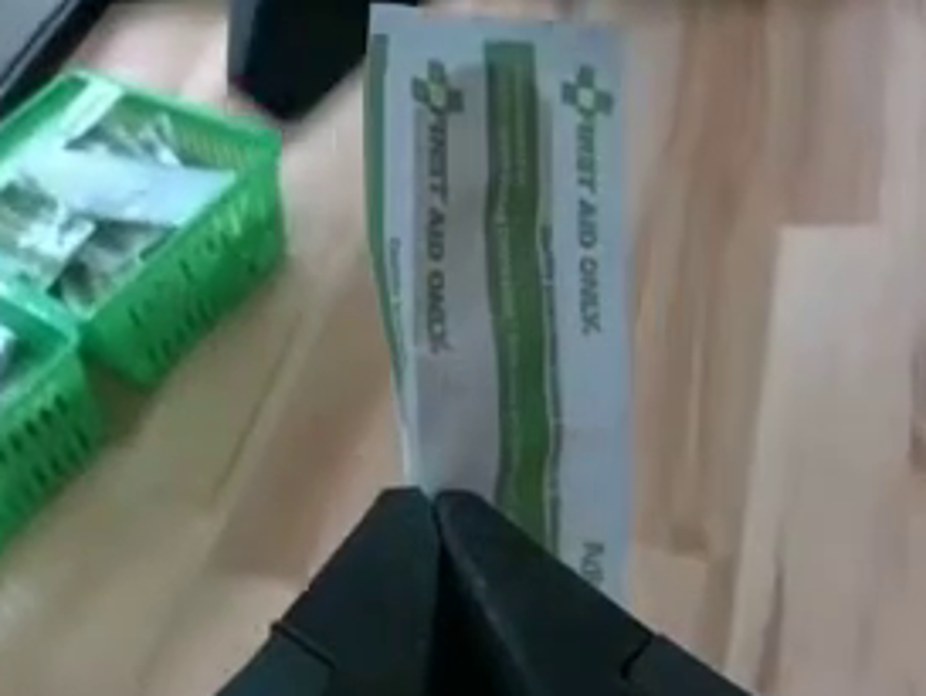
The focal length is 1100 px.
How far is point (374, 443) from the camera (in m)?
0.390
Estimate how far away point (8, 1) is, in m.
2.881
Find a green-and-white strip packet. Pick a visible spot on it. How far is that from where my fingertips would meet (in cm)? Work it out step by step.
Where the fingertips would meet: pixel (444, 561), depth ≈ 11.0 cm
Green-and-white strip packet: pixel (496, 106), depth ≈ 10.1 cm
Ahead = object depth − fingertip depth = 10.1 − 11.0 = -0.9 cm
Right of the fingertips ≈ 0.4 cm
Down from the fingertips ≈ -4.3 cm
Total distance = √(ahead² + right² + down²) = √((-0.9)² + 0.4² + (-4.3)²) = 4.4 cm
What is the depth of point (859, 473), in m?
0.328
